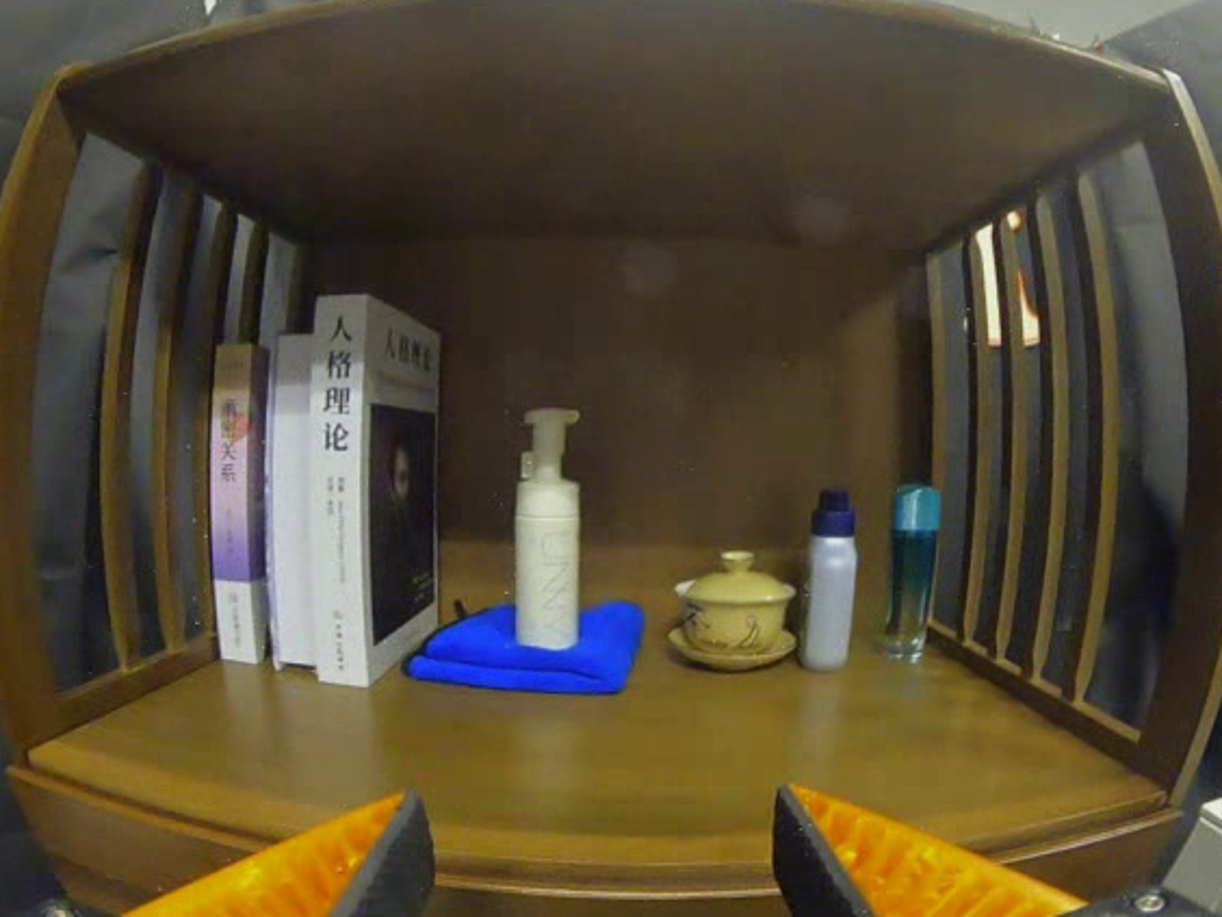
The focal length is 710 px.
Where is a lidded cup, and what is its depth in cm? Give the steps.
Location: (735, 608)
Endpoints: (679, 610), (787, 610)
Span in pixels = 787 - 679 = 108 px
True span ≈ 7.2 cm
Depth = focal length · true span / span in pixels = 710 · 7.2 / 108 = 47.3 cm
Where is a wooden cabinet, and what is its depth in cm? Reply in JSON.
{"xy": [607, 410], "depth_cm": 56.5}
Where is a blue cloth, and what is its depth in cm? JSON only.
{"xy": [527, 668], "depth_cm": 42.4}
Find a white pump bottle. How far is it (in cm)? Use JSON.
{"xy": [547, 527], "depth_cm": 46.5}
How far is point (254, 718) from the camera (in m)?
0.338
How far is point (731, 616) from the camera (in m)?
0.451
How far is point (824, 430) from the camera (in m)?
0.562
